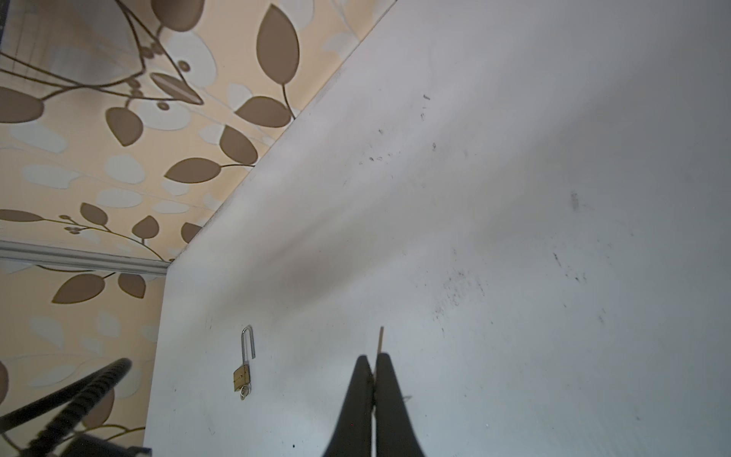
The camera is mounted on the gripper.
the spot at 327,261 z-depth: 35.4 cm.
farther of the spot at 508,239 and the spot at 224,45: The spot at 224,45.
the spot at 508,239–the spot at 130,213 distance: 83.7 cm.
the spot at 596,388 camera distance: 16.7 cm.
the spot at 596,388 / the spot at 327,261 distance: 28.5 cm.
range to the spot at 130,213: 63.7 cm.
more remote of the spot at 262,368 and the spot at 230,66: The spot at 230,66.
the spot at 230,66 → the spot at 224,45 length: 3.3 cm.
